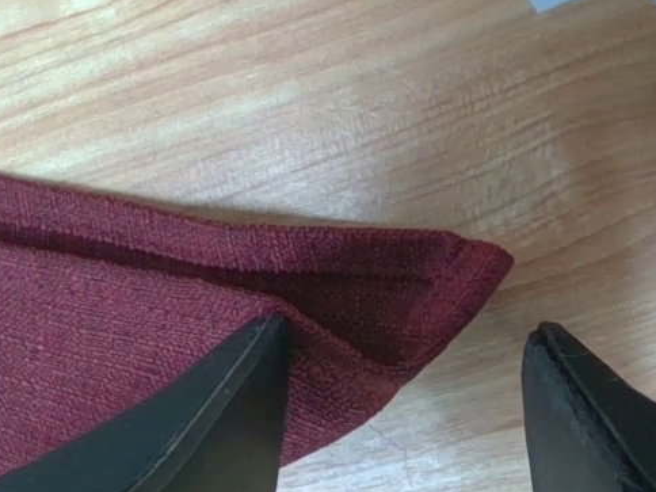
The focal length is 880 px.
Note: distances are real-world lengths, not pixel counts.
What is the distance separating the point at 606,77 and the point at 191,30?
0.071 metres

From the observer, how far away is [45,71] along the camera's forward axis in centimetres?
16.4

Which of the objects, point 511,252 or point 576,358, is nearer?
point 576,358

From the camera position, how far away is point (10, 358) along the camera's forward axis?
7.08 inches

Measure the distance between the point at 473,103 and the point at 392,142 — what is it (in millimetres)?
15

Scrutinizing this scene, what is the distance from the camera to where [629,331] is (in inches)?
5.74

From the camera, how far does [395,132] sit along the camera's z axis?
0.149 m

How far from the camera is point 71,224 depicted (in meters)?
0.169

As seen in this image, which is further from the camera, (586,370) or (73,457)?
(586,370)

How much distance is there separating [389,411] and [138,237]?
0.185 feet

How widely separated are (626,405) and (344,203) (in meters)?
0.068

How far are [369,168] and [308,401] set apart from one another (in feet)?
0.145

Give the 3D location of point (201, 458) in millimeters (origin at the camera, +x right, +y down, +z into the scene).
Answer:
(-13, 22, 94)

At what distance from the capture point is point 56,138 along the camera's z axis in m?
0.166

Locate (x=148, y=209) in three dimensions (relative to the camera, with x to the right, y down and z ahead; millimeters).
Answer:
(-32, -7, 164)

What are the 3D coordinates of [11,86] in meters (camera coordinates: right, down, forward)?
(-0.058, -0.030, 0.166)

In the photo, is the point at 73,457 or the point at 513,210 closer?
the point at 73,457

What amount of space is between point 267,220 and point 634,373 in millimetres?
70

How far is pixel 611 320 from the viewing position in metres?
0.146

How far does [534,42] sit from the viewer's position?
0.140 m

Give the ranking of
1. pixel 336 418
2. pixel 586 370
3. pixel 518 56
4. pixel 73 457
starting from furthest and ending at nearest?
pixel 336 418
pixel 518 56
pixel 586 370
pixel 73 457

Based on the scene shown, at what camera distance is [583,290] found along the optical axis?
14.6cm

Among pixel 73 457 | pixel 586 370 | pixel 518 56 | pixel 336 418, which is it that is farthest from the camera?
pixel 336 418
